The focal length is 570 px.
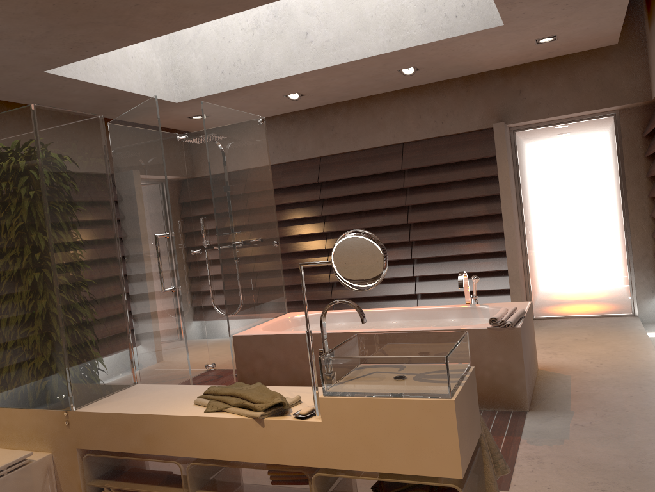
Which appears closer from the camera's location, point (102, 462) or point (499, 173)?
point (102, 462)

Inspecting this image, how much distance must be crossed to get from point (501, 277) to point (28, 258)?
4.56 m

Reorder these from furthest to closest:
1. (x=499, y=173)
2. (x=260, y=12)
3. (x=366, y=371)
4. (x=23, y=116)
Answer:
(x=499, y=173), (x=260, y=12), (x=23, y=116), (x=366, y=371)

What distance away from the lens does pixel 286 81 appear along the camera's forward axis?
493cm

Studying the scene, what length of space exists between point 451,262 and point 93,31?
3979 mm

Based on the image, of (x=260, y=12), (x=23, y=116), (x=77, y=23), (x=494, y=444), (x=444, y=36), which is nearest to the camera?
(x=494, y=444)

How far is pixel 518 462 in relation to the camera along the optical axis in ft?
8.82

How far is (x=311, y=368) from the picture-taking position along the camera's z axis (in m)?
1.81

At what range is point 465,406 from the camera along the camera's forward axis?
5.73 feet

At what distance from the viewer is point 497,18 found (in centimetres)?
408

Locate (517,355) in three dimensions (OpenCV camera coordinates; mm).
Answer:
(1117, 644, 3329)

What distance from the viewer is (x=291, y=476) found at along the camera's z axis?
2016 mm

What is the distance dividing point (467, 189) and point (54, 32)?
3960 millimetres

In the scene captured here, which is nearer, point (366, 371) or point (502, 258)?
point (366, 371)

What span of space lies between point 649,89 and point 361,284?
15.2 feet

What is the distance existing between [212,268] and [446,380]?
386 centimetres

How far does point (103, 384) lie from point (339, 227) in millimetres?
4188

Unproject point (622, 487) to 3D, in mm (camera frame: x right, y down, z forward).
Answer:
(1226, 1002, 2360)

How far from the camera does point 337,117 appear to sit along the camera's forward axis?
6.31 m

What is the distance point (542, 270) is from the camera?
5846 mm

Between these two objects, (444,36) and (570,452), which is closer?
(570,452)

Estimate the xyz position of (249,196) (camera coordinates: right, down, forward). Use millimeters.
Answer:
(-623, -397, 4545)

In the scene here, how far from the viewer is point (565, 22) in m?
4.18
